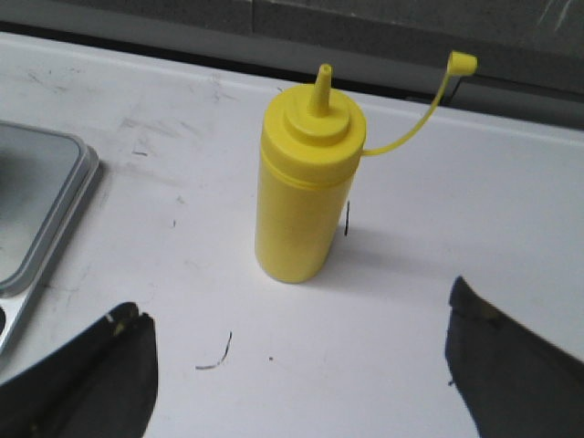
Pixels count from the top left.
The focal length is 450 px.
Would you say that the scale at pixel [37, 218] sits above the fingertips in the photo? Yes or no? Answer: Yes
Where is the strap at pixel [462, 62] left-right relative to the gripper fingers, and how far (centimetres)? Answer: Right 7.7 cm
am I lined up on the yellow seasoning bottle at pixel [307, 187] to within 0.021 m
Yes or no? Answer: Yes
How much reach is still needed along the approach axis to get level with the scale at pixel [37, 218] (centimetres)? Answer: 22.6 cm
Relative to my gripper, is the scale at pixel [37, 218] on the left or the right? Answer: Left
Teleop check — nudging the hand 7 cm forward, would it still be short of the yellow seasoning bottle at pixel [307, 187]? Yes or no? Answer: Yes
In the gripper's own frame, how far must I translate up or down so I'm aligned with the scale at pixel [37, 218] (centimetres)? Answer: Down 5.9 cm
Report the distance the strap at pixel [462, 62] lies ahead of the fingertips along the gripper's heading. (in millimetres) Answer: 124 mm
